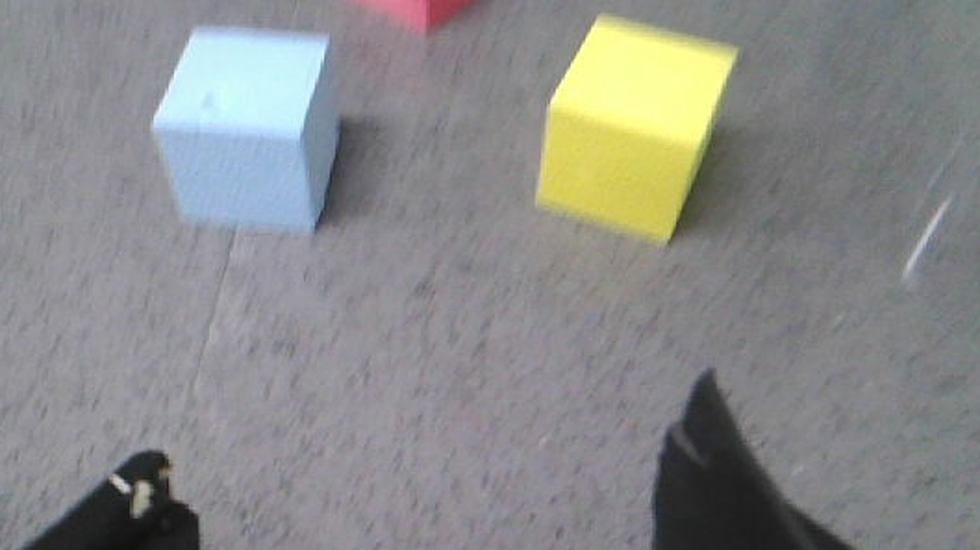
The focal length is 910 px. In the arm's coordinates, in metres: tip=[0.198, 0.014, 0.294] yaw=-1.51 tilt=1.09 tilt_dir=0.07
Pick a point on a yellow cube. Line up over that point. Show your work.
Yellow cube: at (638, 123)
Going straight down, the gripper lands: below the image
Gap right in the image ~ 0.083 m
Gap up in the image ~ 0.218 m
Image right, in the arm's axes = (cos(yaw), sin(yaw)) = (cos(-1.51), sin(-1.51)) = (0.061, -0.998)
Image up, in the arm's axes = (-sin(yaw), cos(yaw)) = (0.998, 0.061)
Move = gap right * image right + gap up * image up = 0.083 * (0.061, -0.998) + 0.218 * (0.998, 0.061) = (0.223, -0.070) m
Target = tip + move = (0.198, 0.014) + (0.223, -0.070) = (0.421, -0.056) m
Length of the move = sqrt(0.223**2 + (-0.070)**2) = 0.234 m
Already lined up (within 0.02 m)? 0.234 >= 0.02, so no
